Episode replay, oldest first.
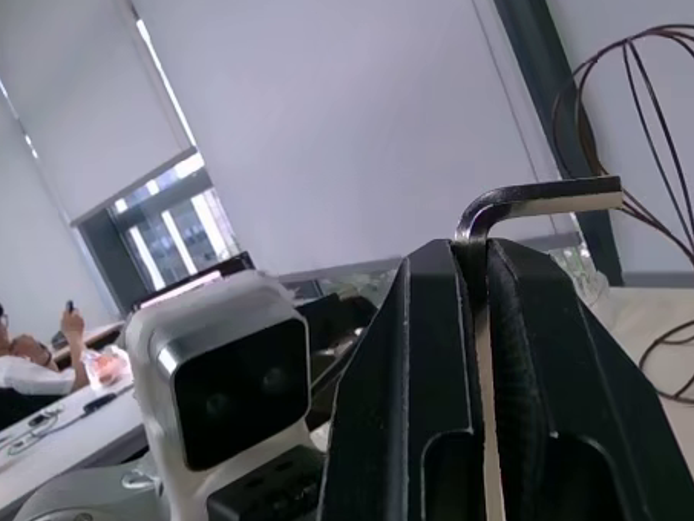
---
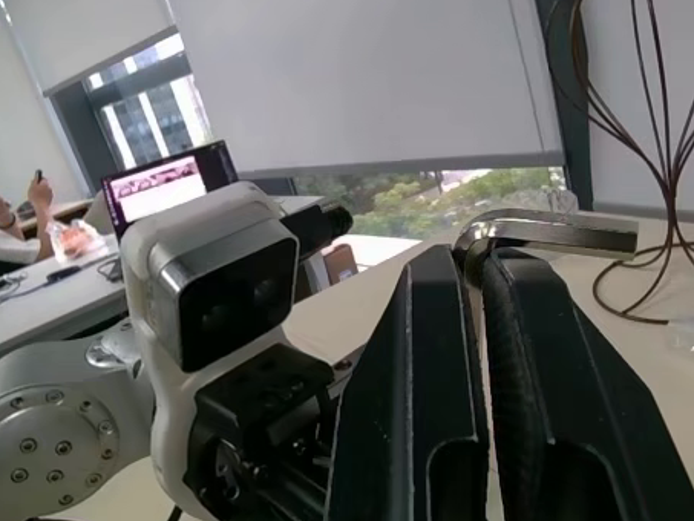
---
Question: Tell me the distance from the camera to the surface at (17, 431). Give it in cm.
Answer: 23.1 centimeters

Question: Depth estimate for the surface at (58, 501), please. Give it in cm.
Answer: 24.4 centimeters

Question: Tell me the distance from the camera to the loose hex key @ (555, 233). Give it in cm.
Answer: 9.1 centimeters

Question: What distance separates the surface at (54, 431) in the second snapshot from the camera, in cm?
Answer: 23.6 centimeters

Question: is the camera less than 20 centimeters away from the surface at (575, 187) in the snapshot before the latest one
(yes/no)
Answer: yes

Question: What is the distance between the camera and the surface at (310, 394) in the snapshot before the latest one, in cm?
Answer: 18.5 centimeters

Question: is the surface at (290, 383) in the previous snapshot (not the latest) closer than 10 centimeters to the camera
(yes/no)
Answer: no

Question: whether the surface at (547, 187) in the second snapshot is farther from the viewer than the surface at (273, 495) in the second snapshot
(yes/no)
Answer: yes

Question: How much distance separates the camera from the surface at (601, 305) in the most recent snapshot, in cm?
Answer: 53.0 centimeters

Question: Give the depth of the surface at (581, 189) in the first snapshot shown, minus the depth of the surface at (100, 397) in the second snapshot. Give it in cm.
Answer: -13.9 centimeters

